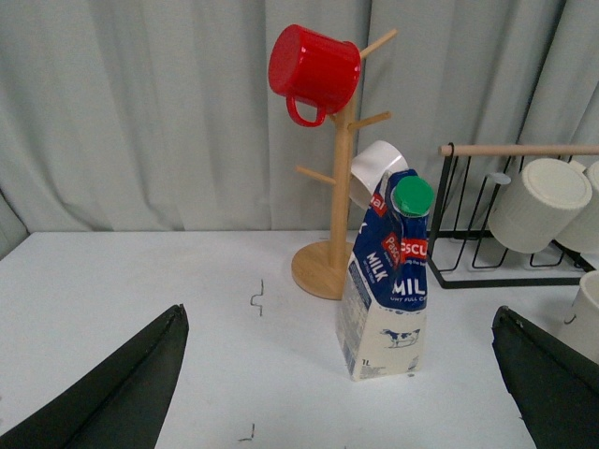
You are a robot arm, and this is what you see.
Operator: How far from the camera would you say the milk @ (387, 282) is?
Robot: About 31.4 cm.
Operator: Give the depth of the surface at (69, 354) relative to the camera.
Robot: Approximately 40.0 cm.
Operator: How far is the surface at (80, 132) from where the picture was taken?
Robot: 49.6 cm from the camera.
Operator: Is distance camera to the surface at (343, 307) smaller than 70 cm? Answer yes or no.
Robot: yes
